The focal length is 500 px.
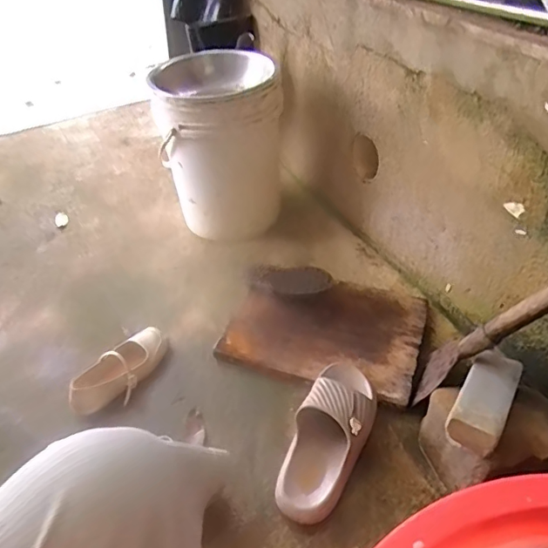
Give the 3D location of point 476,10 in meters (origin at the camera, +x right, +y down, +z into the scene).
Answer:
(0.311, -0.406, 0.776)

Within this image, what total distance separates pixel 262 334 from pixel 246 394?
128 mm

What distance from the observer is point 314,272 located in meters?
1.046

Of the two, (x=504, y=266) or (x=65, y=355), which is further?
(x=65, y=355)

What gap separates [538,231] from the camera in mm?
784

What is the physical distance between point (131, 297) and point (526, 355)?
79.0cm

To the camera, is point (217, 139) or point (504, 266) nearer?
point (504, 266)

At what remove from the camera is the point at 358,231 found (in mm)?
1243

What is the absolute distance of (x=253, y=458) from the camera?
81.7 cm

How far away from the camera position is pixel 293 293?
105.0cm

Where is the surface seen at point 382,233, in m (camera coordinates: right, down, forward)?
(0.249, -0.092, 1.158)

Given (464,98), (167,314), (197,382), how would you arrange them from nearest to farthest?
(464,98), (197,382), (167,314)

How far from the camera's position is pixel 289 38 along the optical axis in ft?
4.182

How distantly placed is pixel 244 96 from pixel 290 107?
46.3cm

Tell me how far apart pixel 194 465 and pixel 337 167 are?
1.003m

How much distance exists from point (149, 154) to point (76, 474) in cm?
136.9

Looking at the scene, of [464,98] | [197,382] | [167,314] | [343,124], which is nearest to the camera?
[464,98]

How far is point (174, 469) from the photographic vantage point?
14.75 inches

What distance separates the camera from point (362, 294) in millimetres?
1054

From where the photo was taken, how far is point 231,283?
114.6 centimetres

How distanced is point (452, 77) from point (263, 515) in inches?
29.82

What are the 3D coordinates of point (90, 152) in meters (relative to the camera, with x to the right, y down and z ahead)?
(-0.568, -0.374, 1.549)
